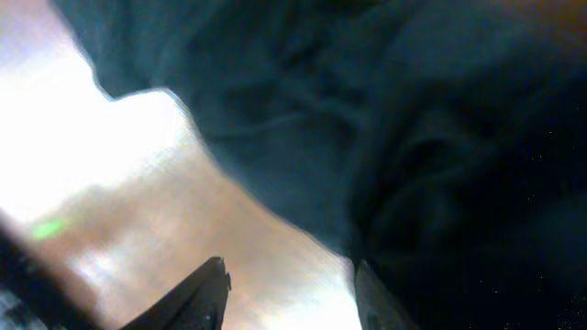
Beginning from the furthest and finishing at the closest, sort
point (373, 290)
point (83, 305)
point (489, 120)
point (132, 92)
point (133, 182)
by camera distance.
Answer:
point (83, 305), point (133, 182), point (132, 92), point (489, 120), point (373, 290)

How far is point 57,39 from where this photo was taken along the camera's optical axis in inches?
8.51

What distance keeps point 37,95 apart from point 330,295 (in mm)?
272

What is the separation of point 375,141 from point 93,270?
27.8 centimetres

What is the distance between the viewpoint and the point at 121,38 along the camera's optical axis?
0.131 metres

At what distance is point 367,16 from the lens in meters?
0.119

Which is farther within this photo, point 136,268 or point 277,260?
point 136,268

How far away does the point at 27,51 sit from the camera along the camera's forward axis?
0.748 ft

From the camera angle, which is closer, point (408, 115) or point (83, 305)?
point (408, 115)

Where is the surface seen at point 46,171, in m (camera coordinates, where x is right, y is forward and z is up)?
(-0.211, 0.254, -0.007)

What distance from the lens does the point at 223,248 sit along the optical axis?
0.700 feet

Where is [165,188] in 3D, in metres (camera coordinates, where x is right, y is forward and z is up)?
(-0.091, 0.217, -0.018)

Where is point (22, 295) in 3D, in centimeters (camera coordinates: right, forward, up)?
(-25.4, 27.9, -12.4)

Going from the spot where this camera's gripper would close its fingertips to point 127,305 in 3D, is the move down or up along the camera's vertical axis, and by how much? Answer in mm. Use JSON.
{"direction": "down", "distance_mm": 91}

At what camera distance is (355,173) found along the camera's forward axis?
0.402 feet

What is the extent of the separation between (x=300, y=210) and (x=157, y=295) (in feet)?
0.614

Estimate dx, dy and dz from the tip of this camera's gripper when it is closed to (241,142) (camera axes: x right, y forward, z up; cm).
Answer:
(-2.1, 3.6, 4.4)

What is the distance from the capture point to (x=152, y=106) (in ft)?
0.669

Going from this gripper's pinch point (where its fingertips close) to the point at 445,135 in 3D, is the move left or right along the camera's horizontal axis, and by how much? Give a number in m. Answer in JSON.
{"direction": "right", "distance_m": 0.060}

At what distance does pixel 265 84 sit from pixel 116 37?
2.79 inches

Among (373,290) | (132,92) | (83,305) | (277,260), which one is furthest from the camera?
(83,305)

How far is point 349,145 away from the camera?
0.402 feet

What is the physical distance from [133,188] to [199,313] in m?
0.187

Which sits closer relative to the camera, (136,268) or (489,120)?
(489,120)

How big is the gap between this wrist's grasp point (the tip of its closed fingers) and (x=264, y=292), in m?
0.131

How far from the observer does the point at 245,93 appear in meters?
0.125

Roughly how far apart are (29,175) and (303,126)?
0.274m
